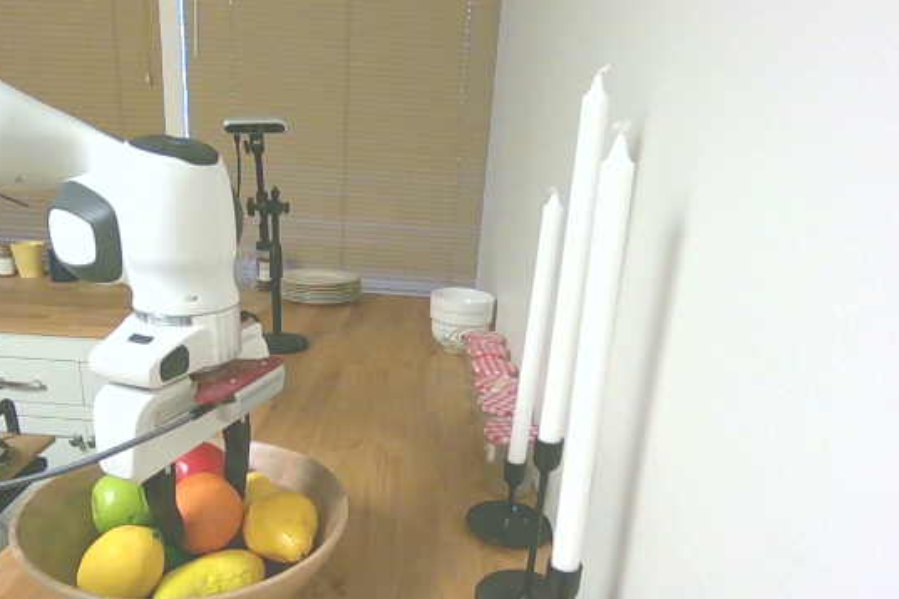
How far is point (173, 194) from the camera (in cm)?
48.3
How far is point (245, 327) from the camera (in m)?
0.629
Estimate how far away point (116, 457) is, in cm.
50.3
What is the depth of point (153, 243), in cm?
49.5
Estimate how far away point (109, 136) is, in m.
0.677
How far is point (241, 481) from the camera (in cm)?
65.7
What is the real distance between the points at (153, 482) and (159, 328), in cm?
13.5
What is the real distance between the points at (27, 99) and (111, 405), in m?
0.366
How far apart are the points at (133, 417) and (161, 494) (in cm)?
9.8
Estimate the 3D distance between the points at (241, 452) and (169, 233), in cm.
24.2
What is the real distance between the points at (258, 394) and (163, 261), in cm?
18.4
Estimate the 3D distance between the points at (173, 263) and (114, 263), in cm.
5.7
